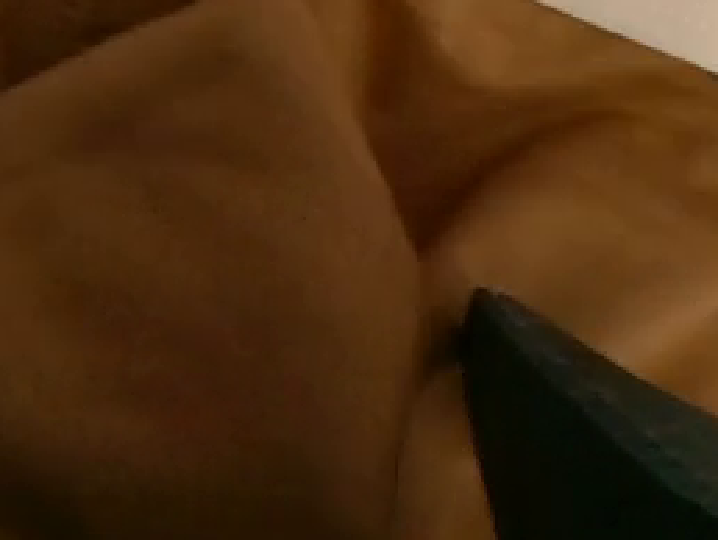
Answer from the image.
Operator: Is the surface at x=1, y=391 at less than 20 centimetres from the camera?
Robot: Yes.
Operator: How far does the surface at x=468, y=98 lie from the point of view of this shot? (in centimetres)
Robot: 15.7 centimetres.
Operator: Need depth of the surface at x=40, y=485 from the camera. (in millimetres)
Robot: 121 millimetres.
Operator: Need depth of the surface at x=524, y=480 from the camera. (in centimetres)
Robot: 11.4 centimetres.
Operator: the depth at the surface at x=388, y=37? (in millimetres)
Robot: 153 millimetres.
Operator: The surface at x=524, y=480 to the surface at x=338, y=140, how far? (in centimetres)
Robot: 4.6 centimetres.
